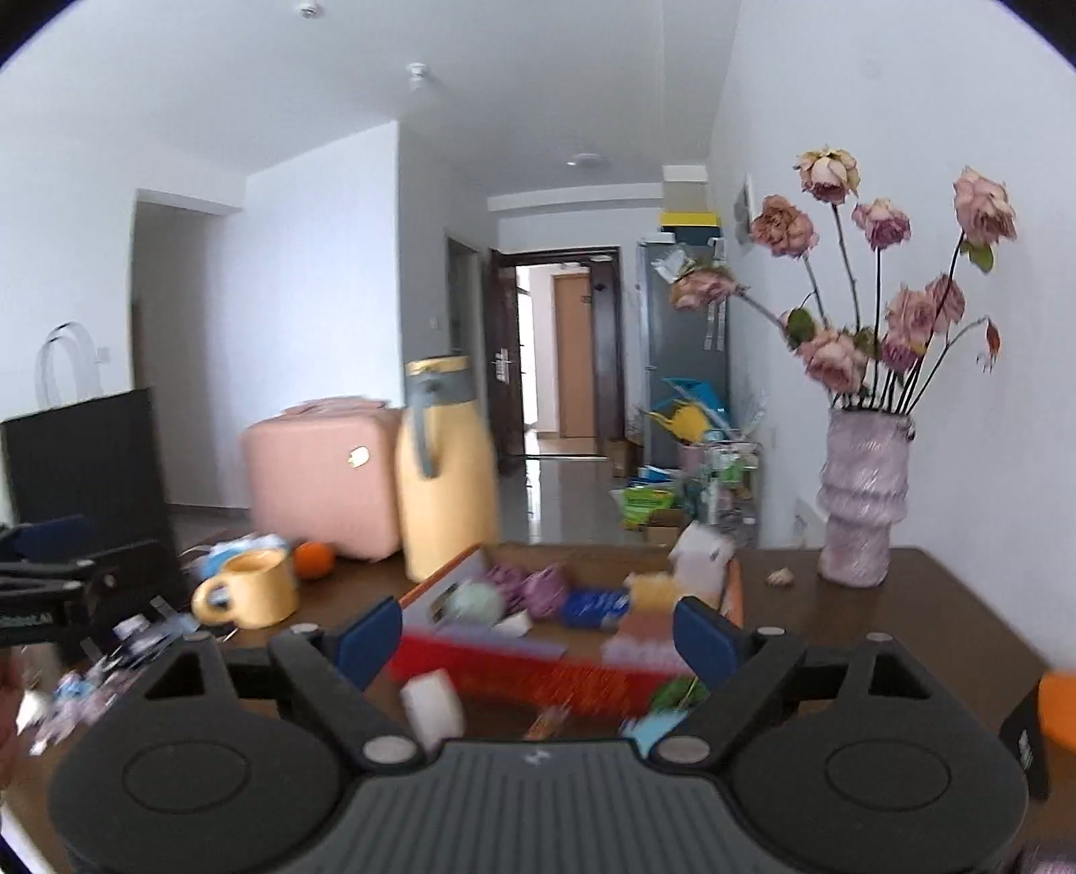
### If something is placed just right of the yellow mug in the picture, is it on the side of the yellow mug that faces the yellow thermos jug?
yes

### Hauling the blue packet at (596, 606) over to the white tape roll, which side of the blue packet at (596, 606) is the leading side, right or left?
left

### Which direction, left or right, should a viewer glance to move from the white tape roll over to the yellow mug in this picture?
left

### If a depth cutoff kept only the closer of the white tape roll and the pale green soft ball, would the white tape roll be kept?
yes

